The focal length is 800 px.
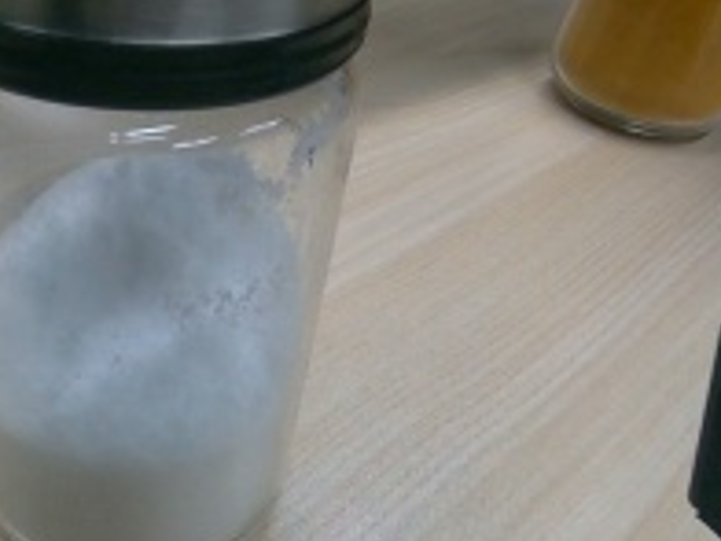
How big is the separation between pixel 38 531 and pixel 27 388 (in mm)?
40

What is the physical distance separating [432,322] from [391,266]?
2.8 centimetres

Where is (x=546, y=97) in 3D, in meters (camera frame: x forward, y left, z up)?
(0.402, -0.087, 0.083)

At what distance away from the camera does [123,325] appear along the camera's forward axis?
12.0cm

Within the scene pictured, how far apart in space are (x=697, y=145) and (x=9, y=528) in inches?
13.37

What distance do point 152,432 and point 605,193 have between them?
0.811ft

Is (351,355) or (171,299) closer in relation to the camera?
(171,299)

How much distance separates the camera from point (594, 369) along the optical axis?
0.801ft

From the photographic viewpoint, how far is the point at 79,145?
0.342ft

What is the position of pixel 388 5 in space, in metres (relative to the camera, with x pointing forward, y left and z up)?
(0.469, -0.014, 0.152)

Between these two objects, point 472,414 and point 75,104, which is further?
point 472,414

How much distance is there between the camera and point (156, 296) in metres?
0.119

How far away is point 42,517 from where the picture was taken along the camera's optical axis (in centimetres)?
14.7

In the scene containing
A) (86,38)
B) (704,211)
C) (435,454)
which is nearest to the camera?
(86,38)

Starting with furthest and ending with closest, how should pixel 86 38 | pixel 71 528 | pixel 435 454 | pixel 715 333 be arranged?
pixel 715 333 → pixel 435 454 → pixel 71 528 → pixel 86 38

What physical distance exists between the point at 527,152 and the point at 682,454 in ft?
0.533

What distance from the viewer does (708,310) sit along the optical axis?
281 mm

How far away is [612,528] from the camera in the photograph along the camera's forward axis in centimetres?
19.7

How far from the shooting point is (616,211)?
0.324 metres

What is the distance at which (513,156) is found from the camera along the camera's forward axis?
13.65 inches

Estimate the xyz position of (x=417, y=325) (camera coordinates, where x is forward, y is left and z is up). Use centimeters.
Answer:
(24.5, -1.6, -1.7)
